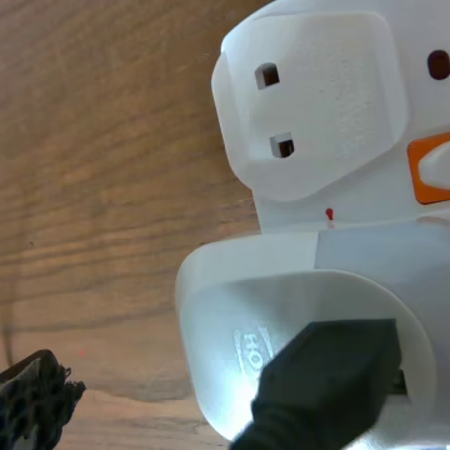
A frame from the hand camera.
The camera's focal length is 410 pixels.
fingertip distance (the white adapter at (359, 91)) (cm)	7.1
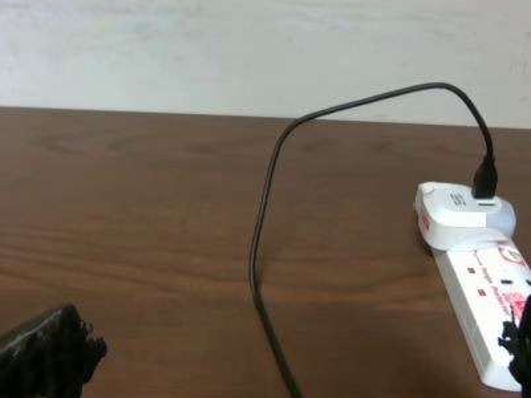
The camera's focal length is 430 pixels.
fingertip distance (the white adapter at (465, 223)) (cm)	26.9
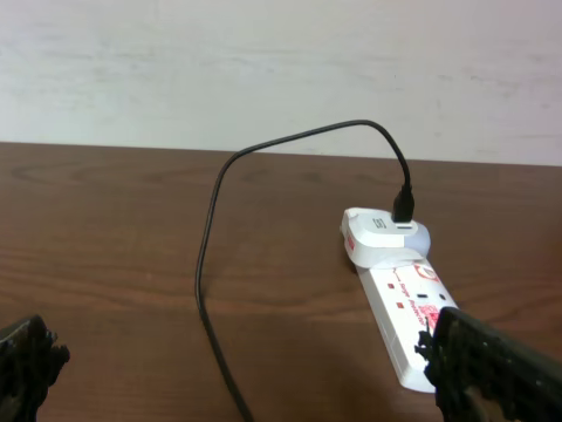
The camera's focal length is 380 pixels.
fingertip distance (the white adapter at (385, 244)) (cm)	26.8
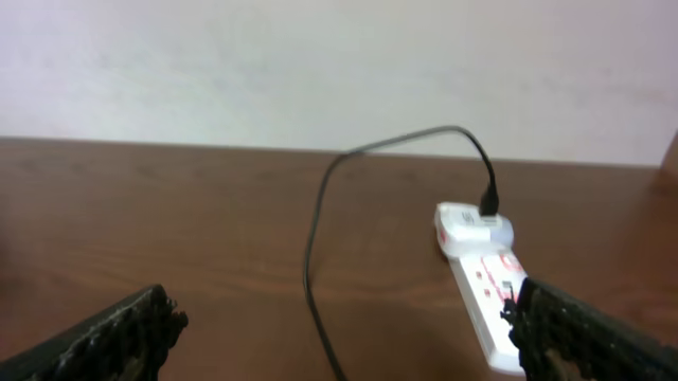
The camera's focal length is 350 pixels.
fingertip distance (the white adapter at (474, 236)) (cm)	27.3
